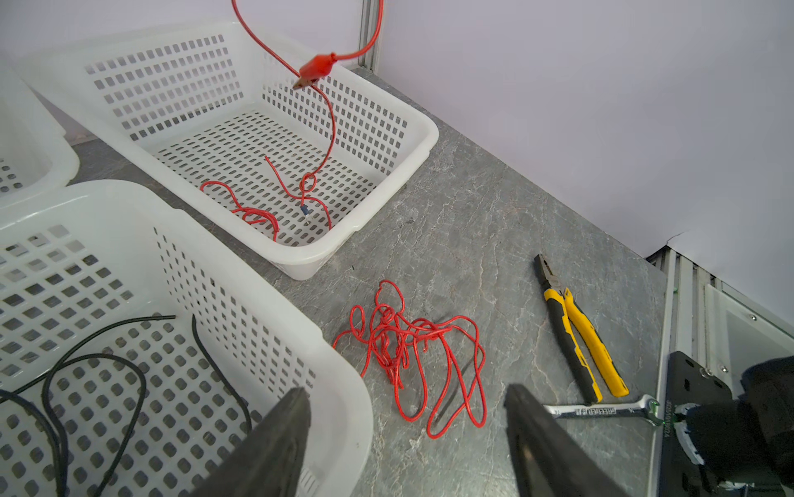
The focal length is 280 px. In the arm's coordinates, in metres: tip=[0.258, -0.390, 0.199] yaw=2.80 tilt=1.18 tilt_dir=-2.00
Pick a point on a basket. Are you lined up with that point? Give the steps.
Basket: pixel (108, 257)
Where the gripper would land, going straight down: (370, 440)
Gap right in the picture ≈ -0.207 m
Gap up in the picture ≈ 0.114 m
Picture right, in the arm's axes = (cos(yaw), sin(yaw)) = (cos(2.80), sin(2.80)) = (-0.942, 0.335)
Picture up, in the arm's axes = (-sin(yaw), cos(yaw)) = (-0.335, -0.942)
Move = gap right × picture right + gap up × picture up = -0.207 × (-0.942, 0.335) + 0.114 × (-0.335, -0.942) = (0.157, -0.177) m
Target = tip + move = (0.258, -0.390) + (0.157, -0.177) = (0.415, -0.567) m
Length of the move = √(0.157² + (-0.177)²) = 0.237 m
Lined up (within 0.02 m)? 0.237 ≥ 0.02, so no
